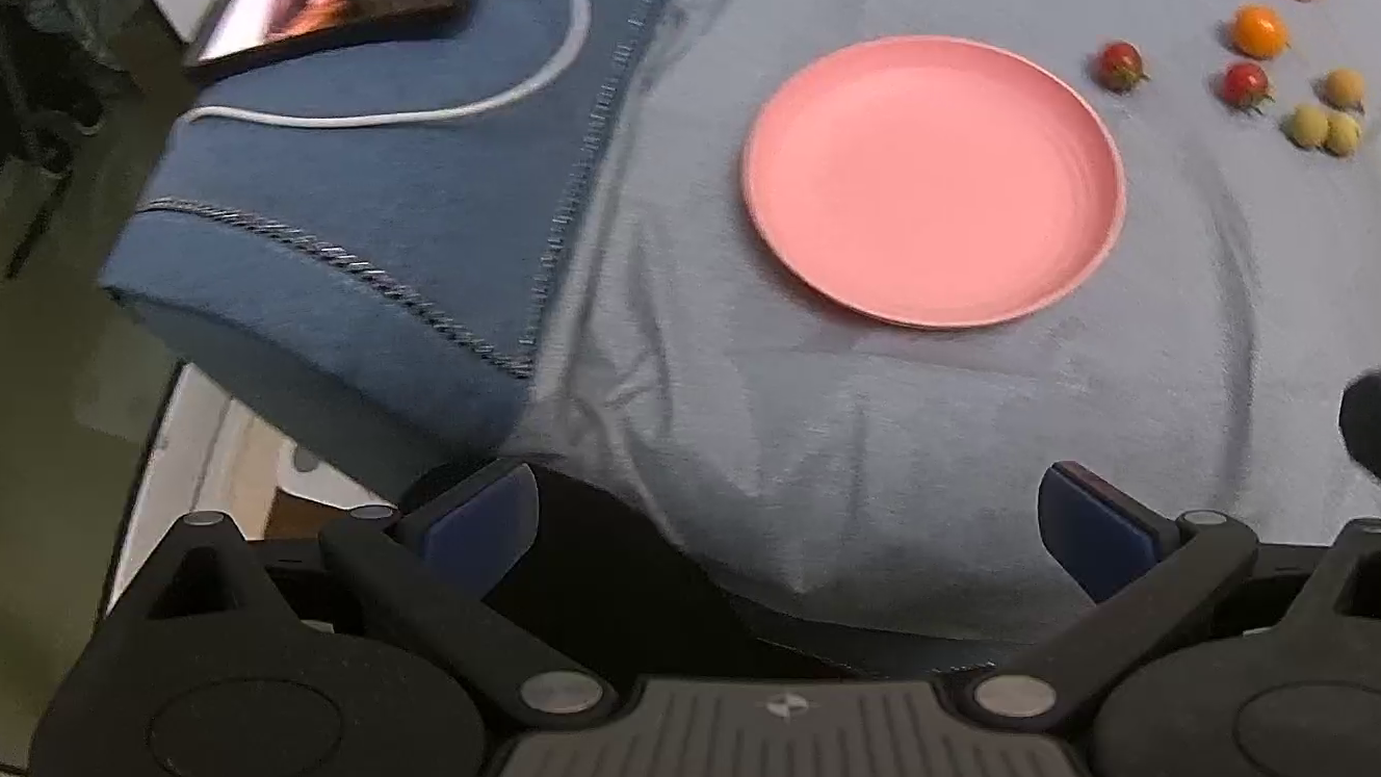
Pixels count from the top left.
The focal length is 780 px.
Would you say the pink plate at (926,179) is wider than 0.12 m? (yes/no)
yes
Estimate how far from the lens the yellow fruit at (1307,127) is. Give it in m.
~0.399 m
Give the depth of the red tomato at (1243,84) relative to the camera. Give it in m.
~0.418 m
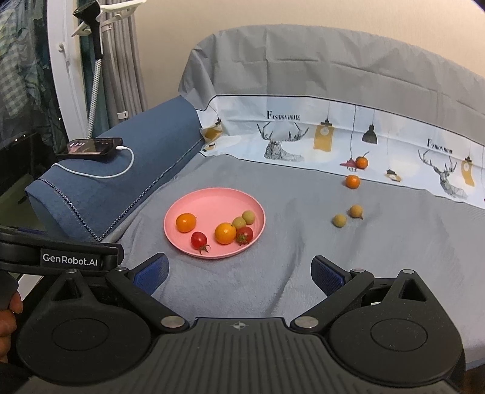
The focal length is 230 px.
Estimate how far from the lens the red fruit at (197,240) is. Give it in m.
~0.390 m
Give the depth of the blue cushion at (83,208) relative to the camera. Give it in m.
~0.330 m
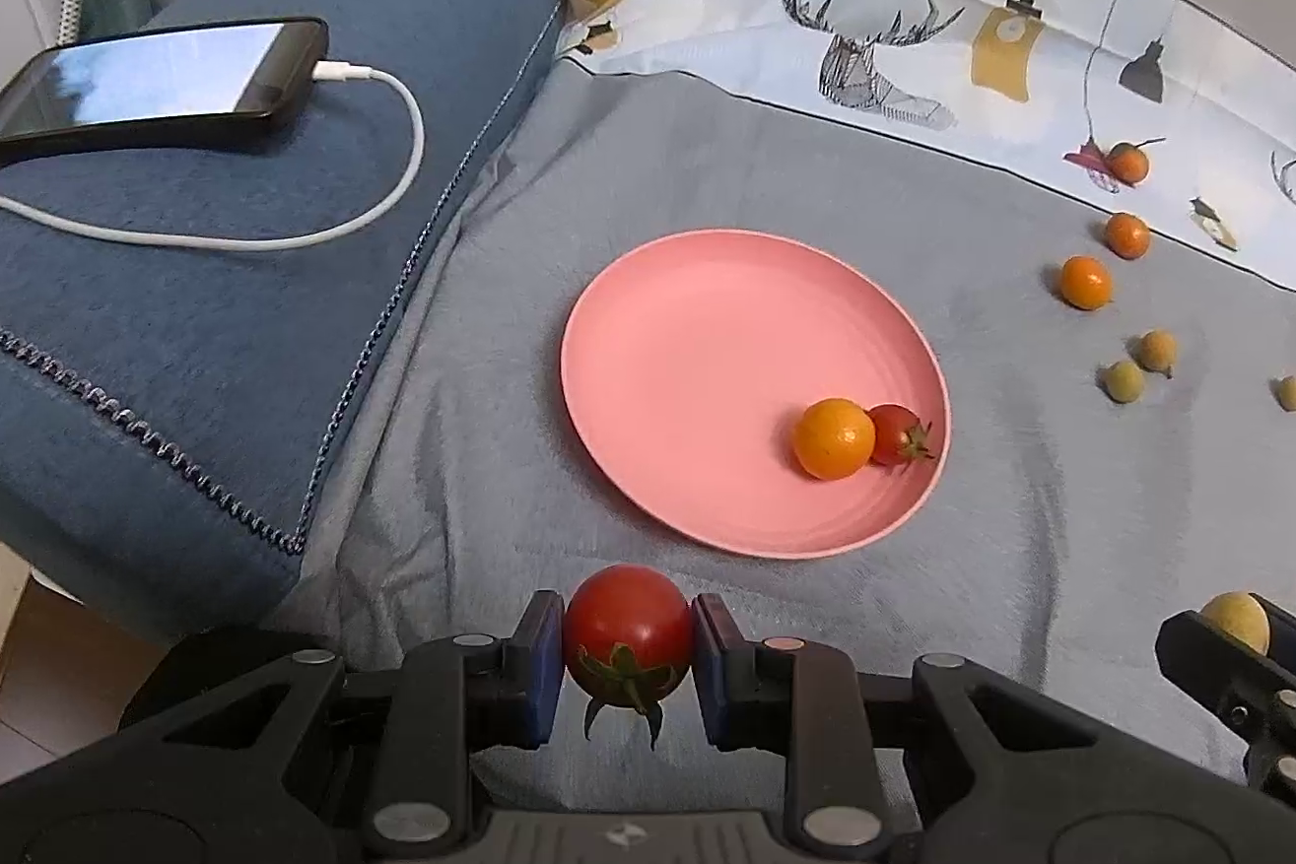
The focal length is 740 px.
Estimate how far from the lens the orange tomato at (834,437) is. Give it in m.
~0.328 m
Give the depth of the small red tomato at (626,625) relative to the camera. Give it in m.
~0.129 m
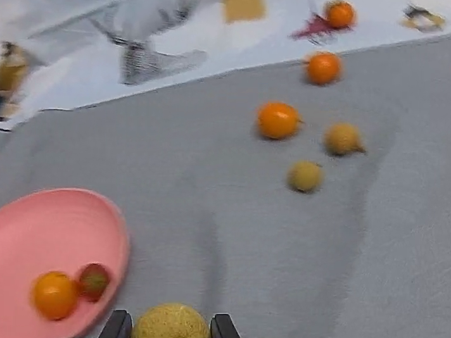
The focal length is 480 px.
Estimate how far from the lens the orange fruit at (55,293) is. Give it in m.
~0.368 m
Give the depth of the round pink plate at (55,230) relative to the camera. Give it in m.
~0.453 m
